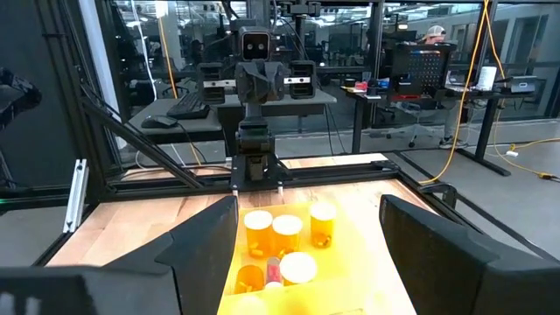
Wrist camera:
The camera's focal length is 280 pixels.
Projected onto the approach axis, the distance from the fingertips to the white cap at pixel 257,220 comes to 285mm.
With respect to the fingers, the white cap at pixel 257,220 is located on the left.
In the gripper's frame, the white cap at pixel 257,220's up/down displacement from the approach line is 192mm down.
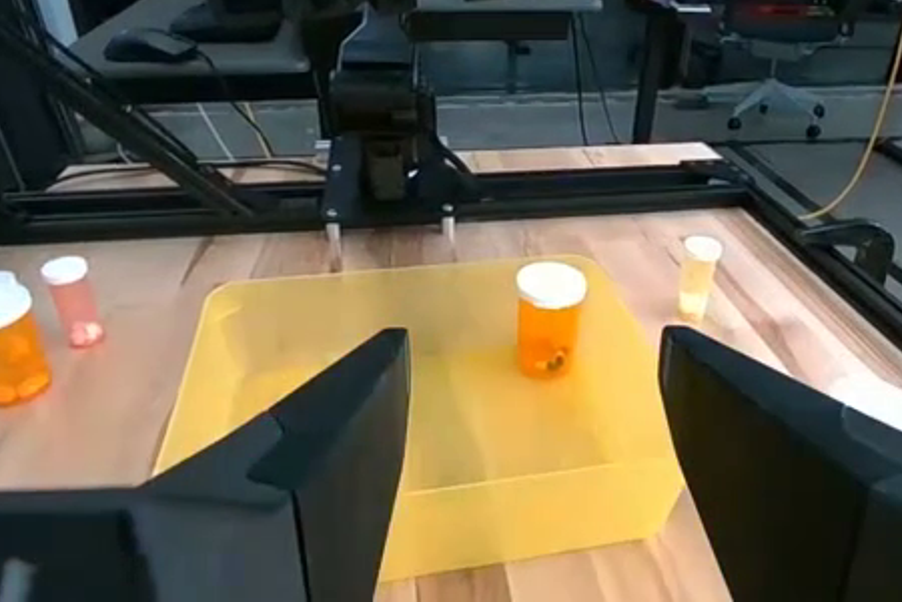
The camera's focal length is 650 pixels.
Projected onto the approach axis, the distance from the fingertips to the yellow bin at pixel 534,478 comes to 124mm.
With respect to the fingers, the white cap at pixel 552,281 is located on the right.
In the gripper's frame, the yellow bin's up/down displacement from the approach line is 134mm down.
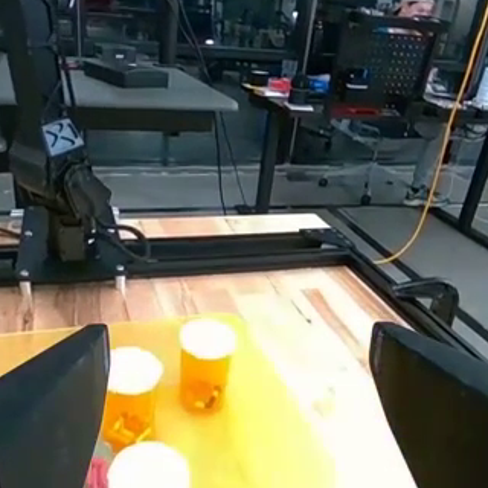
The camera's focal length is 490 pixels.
Projected onto the approach axis, the distance from the fingertips to the white cap at pixel 150,485 comes to 106mm.
With respect to the fingers, the white cap at pixel 150,485 is located on the left.
In the gripper's frame, the yellow bin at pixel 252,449's up/down displacement from the approach line is 208mm down.
